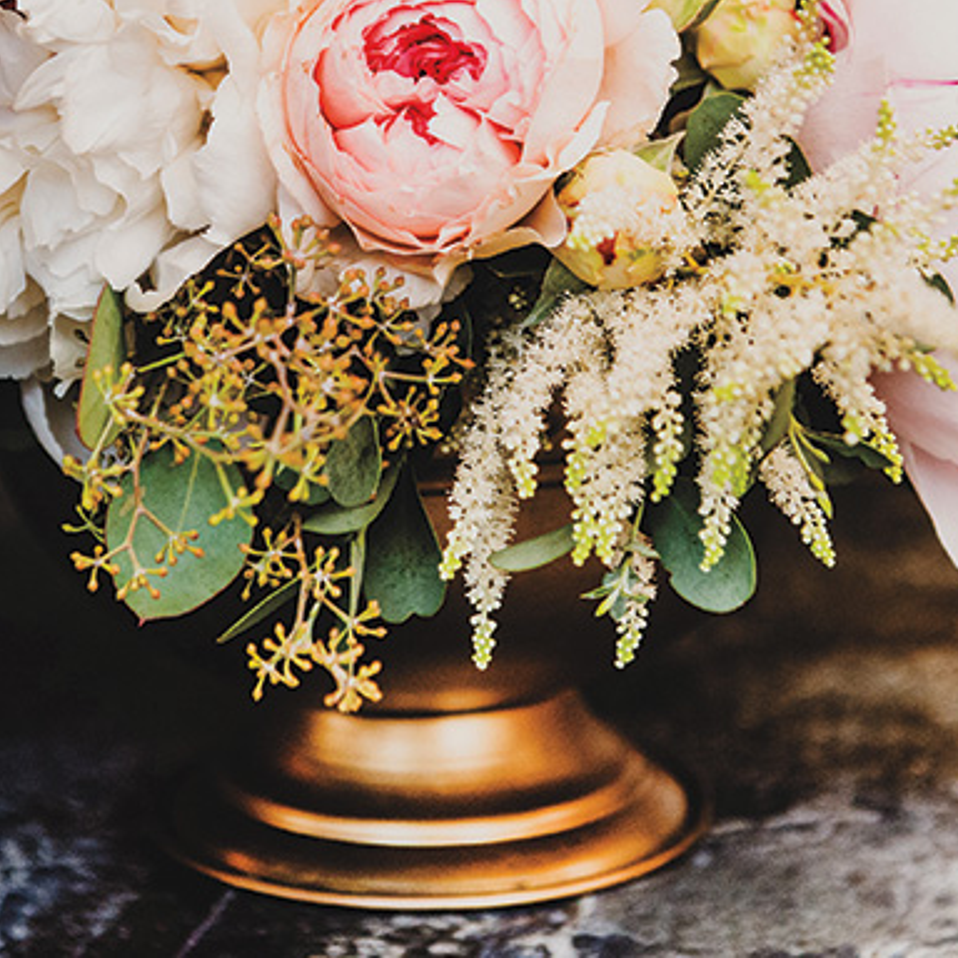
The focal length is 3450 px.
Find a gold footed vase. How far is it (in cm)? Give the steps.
Location: (422, 752)
Opposite edges: (13, 497), (707, 822)
Span in pixels = sqrt((707 - 13)**2 + (822 - 497)**2) = 766 px
Actual span ~ 14.7 cm
Depth = focal length * actual span / span in pixels = 3450 * 14.7 / 766 = 66.2 cm
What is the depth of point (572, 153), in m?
0.56
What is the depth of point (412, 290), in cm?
57.0
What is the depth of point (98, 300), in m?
0.58
